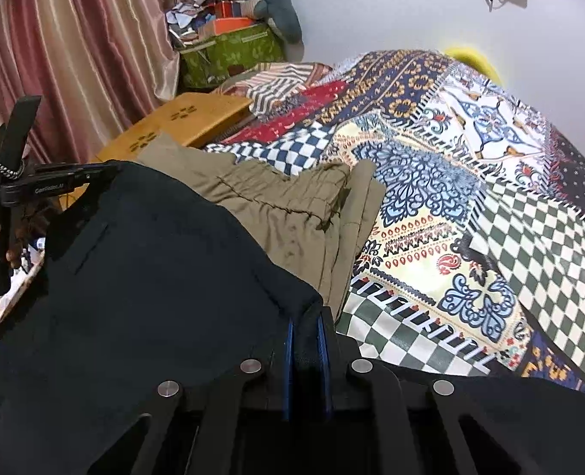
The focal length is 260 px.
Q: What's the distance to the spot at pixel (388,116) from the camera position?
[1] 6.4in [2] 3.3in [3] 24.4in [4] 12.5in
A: 4
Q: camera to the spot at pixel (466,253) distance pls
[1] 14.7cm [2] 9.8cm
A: 1
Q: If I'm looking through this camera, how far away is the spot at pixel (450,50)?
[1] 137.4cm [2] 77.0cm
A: 2
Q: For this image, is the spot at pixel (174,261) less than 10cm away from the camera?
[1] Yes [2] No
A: 2
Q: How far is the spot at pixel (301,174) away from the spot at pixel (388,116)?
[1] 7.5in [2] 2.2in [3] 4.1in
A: 1
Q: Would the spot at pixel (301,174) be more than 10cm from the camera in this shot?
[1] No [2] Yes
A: 2
